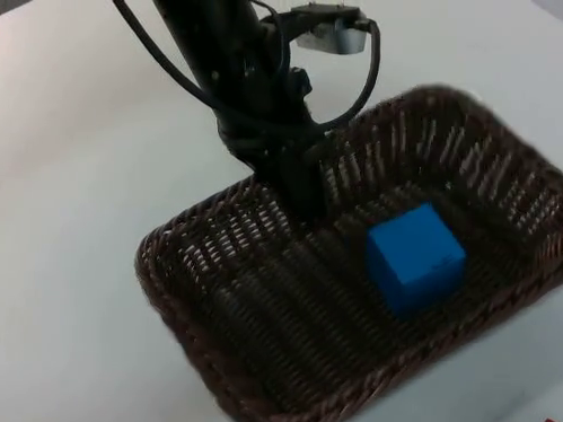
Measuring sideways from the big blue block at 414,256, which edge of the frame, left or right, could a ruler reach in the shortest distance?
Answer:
right
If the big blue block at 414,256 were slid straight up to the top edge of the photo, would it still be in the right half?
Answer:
yes
